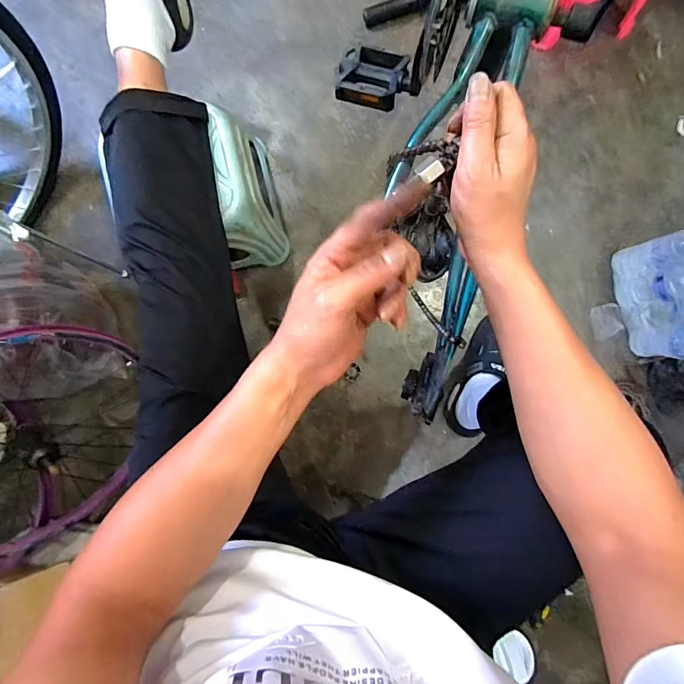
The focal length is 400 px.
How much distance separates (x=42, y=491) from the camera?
0.74 meters

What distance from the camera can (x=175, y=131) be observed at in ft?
1.96

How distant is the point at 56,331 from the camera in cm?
62.5

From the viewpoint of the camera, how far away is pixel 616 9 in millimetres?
827

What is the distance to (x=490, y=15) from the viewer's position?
1.166 feet

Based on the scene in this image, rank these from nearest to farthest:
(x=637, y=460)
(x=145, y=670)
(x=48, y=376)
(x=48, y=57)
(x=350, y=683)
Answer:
(x=350, y=683) < (x=637, y=460) < (x=145, y=670) < (x=48, y=376) < (x=48, y=57)

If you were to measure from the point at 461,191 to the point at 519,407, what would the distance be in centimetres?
18.4

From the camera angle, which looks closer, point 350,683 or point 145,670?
point 350,683

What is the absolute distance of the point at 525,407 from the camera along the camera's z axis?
33.4 cm

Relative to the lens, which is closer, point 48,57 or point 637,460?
point 637,460

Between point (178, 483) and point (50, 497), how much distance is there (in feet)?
1.98

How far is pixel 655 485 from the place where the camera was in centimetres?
28.6

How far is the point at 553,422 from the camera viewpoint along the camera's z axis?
0.31 meters

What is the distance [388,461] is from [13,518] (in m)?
0.82

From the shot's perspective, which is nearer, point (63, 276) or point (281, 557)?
point (281, 557)

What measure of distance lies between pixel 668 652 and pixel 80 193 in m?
1.11

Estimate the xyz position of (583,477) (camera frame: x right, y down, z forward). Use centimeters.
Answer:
(18.3, 10.2, 30.2)

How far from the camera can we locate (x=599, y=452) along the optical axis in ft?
0.97

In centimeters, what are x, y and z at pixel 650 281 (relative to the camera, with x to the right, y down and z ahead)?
(60.4, -12.0, 77.0)

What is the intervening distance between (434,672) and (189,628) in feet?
0.66

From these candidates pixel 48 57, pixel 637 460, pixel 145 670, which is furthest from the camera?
pixel 48 57

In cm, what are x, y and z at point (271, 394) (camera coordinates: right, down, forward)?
(-5.3, 4.0, 31.5)

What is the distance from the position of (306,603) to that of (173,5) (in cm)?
82.3
